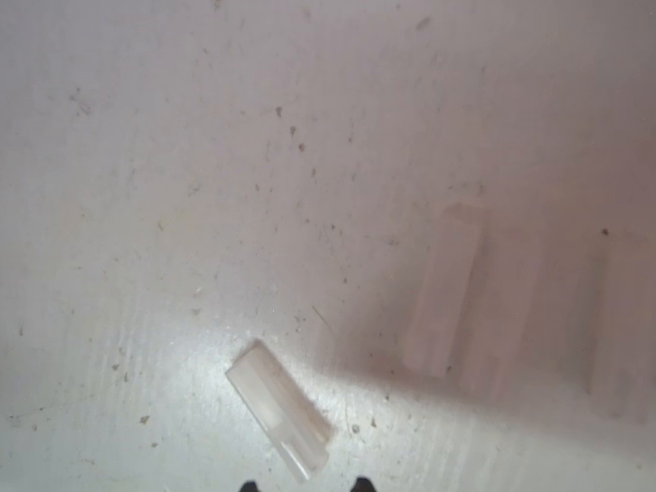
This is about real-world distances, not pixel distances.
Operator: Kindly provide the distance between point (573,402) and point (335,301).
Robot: ~7.6 cm.
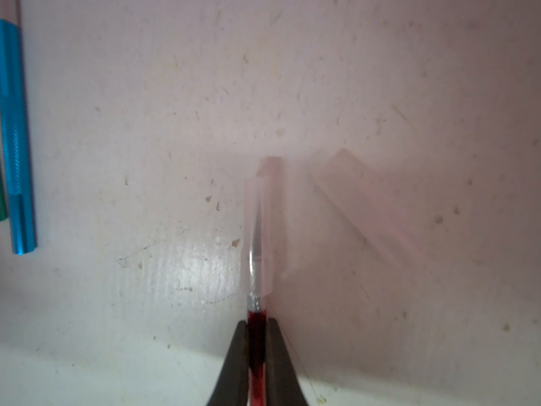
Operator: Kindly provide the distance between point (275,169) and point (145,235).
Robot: ~6.4 cm.
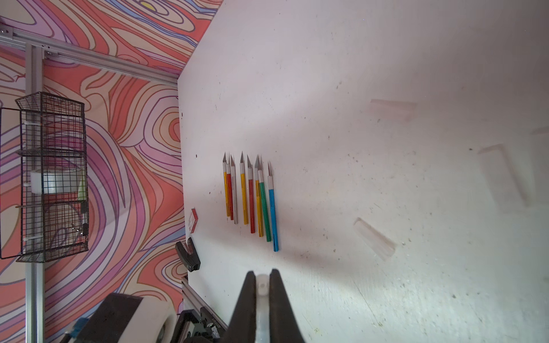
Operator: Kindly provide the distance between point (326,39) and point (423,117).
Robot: ~14.6 cm.
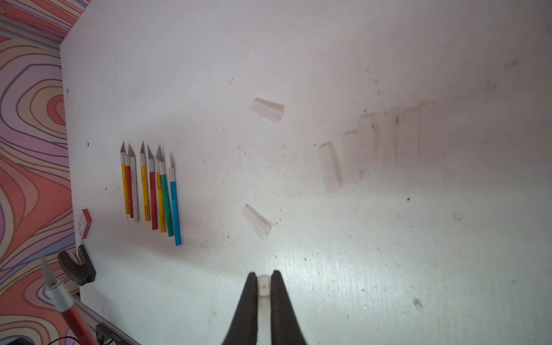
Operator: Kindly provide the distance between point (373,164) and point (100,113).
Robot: ~56.4 cm.
